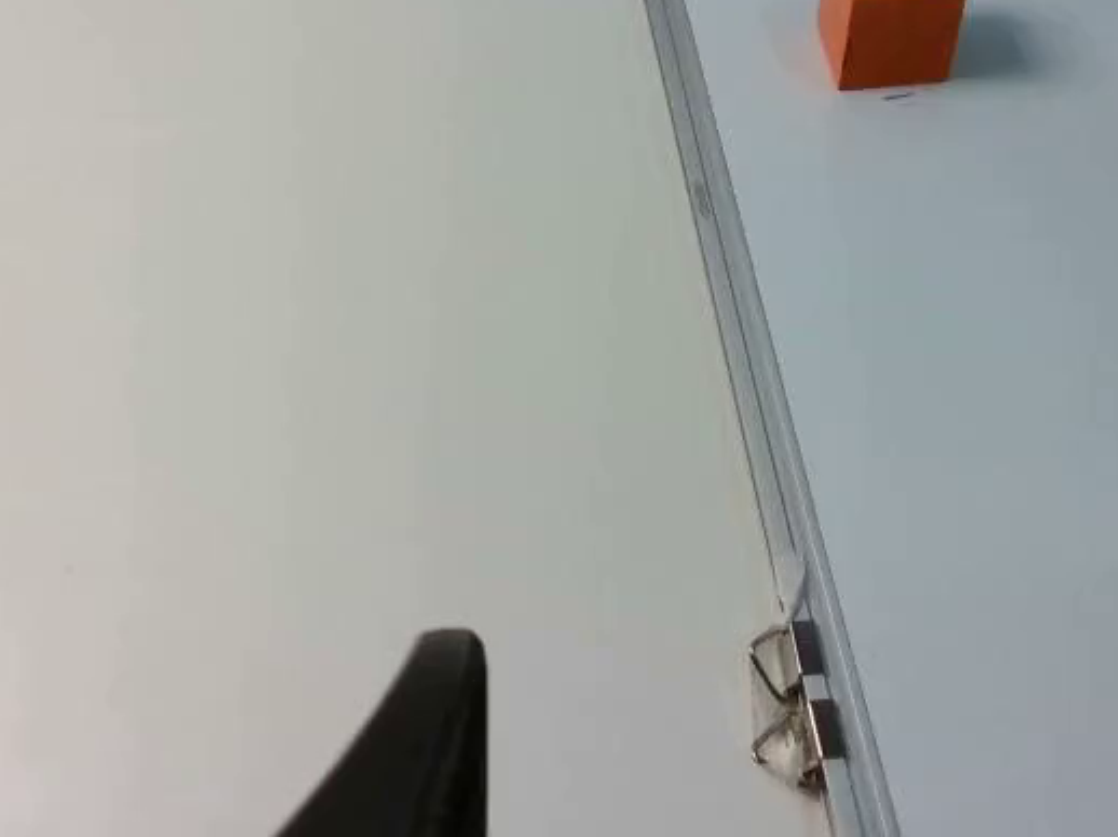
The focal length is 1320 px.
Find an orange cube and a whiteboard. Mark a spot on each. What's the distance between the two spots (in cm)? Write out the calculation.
Orange cube: pixel (892, 7), depth ~ 56.9 cm
Whiteboard: pixel (991, 264), depth ~ 52.9 cm
Offset in the image plane ~ 11.6 cm
Depth offset = 56.9 - 52.9 = 4.0 cm
Straight-line distance = sqrt(offset in the image plane**2 + depth offset**2) = sqrt(11.6**2 + 4.0**2) = 12.3 cm
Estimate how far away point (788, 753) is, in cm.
40.2
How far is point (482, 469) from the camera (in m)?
0.475
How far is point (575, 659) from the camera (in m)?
0.425
